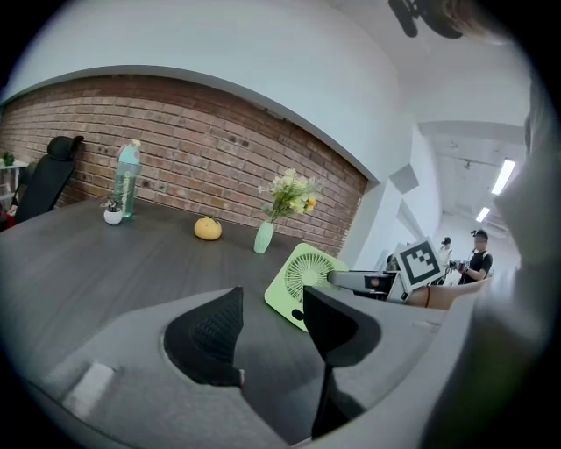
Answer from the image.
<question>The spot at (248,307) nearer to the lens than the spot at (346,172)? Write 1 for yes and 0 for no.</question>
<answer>1</answer>
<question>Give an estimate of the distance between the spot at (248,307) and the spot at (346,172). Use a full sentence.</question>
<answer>The 3D distance between the spot at (248,307) and the spot at (346,172) comes to 43.1 in.</answer>
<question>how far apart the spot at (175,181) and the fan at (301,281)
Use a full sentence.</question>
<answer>The 3D distance between the spot at (175,181) and the fan at (301,281) comes to 29.4 in.</answer>
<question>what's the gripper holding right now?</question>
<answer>it doesn't seem to be holding anything, as there's nothing between its open fingers.</answer>
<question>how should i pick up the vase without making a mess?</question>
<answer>grip it gently around its body and keep it upright so the flowers and any water don't spill.</answer>
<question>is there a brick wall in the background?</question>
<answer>yes, there's a brick wall behind the table.</answer>
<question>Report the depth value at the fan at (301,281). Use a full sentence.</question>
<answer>The estimated depth of the fan at (301,281) from the camera is 10.8 in.</answer>
